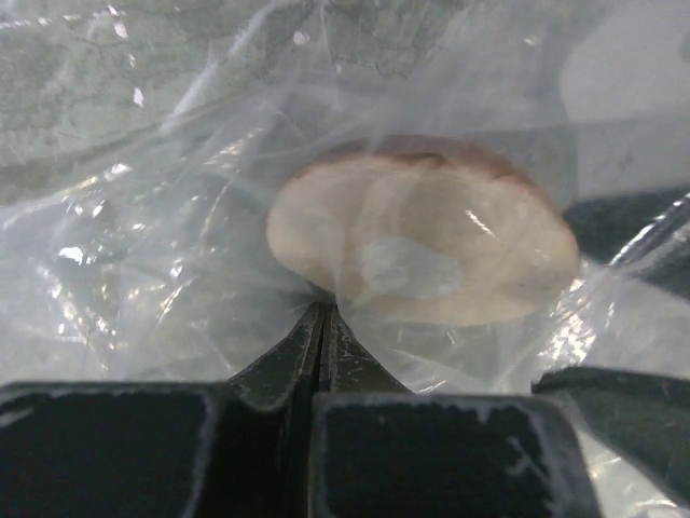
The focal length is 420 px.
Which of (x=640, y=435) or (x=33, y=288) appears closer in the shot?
(x=640, y=435)

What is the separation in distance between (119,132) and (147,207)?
0.022m

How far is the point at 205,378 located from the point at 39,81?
0.339ft

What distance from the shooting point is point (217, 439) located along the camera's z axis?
0.036 meters

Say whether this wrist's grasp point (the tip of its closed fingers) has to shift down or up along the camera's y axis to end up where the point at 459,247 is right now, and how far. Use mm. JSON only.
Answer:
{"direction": "up", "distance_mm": 22}

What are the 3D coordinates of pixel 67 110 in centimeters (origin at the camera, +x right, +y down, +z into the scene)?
(-7.3, -4.0, 11.0)

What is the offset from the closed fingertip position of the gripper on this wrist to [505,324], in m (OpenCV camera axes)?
(0.066, 0.007, 0.025)

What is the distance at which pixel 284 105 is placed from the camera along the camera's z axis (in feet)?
0.401

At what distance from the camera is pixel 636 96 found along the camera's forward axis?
14.7cm

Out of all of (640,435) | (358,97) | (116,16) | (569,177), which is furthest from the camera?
(569,177)

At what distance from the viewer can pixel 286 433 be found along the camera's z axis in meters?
0.058

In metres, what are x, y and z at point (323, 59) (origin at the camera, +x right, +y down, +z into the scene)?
(-0.006, -0.057, 0.120)

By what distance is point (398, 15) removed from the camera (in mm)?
119

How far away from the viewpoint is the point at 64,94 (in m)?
0.109

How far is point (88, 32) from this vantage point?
105 mm

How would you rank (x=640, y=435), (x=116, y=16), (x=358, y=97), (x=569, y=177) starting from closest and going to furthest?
(x=640, y=435) → (x=116, y=16) → (x=358, y=97) → (x=569, y=177)

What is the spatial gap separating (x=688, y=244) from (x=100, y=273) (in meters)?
0.168

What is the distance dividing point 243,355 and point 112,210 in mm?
65

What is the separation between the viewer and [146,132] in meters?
0.117

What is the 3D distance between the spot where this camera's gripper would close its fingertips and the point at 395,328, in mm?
23

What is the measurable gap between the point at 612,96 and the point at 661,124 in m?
0.026

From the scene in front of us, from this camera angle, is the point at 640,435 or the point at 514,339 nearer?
the point at 640,435

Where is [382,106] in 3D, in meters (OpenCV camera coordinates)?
(0.012, -0.047, 0.129)

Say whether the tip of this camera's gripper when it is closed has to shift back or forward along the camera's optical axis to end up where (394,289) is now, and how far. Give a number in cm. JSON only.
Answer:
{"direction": "back", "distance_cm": 2.5}

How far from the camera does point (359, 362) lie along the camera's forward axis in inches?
3.61

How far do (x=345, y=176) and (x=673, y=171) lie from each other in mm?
144

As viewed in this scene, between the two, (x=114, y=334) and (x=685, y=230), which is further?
(x=114, y=334)
